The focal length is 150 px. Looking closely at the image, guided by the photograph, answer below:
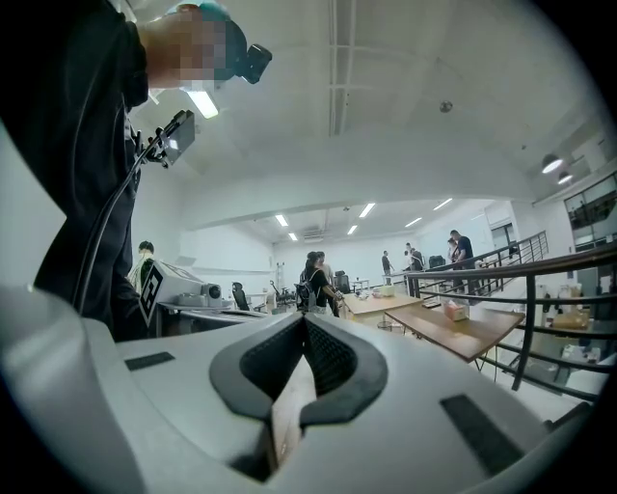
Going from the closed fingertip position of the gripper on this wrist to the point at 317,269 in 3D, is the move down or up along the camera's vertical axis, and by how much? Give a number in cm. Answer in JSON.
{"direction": "down", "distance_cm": 35.2}

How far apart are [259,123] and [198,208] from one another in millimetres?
1841

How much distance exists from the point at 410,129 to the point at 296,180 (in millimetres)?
2670

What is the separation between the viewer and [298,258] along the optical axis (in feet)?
20.654

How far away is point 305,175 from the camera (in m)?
2.186

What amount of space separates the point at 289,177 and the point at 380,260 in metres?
5.381

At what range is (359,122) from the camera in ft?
6.959

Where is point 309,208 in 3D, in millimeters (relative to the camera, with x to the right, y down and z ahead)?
(59, -536, 2220)

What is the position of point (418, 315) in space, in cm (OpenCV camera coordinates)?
(98.9, 62.9, 101.1)

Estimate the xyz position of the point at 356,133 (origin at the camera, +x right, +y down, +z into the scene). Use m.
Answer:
(0.931, -2.039, 2.249)

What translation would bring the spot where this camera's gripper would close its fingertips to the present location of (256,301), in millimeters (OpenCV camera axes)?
(-1655, 1915, 4479)

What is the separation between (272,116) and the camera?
182.0cm

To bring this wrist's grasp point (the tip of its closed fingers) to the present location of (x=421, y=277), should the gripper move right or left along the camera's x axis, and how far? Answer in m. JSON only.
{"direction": "right", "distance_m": 1.510}

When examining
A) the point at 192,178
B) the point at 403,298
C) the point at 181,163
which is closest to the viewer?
the point at 403,298

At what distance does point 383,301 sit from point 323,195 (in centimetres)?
169.5

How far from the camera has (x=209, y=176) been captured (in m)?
2.395

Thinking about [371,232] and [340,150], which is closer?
[340,150]

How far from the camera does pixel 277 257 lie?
6.264 m

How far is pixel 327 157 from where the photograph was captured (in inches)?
86.95

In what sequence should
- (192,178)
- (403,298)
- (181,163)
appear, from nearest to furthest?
(403,298) → (181,163) → (192,178)

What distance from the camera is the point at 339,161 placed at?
2178 mm

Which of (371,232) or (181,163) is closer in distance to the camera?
(181,163)

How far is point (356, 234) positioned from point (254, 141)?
17.111 ft

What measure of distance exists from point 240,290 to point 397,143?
425.8 centimetres

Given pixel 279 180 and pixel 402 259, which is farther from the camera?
pixel 402 259

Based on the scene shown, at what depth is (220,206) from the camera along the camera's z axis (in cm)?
224.4

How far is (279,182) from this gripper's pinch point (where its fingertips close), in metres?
2.374
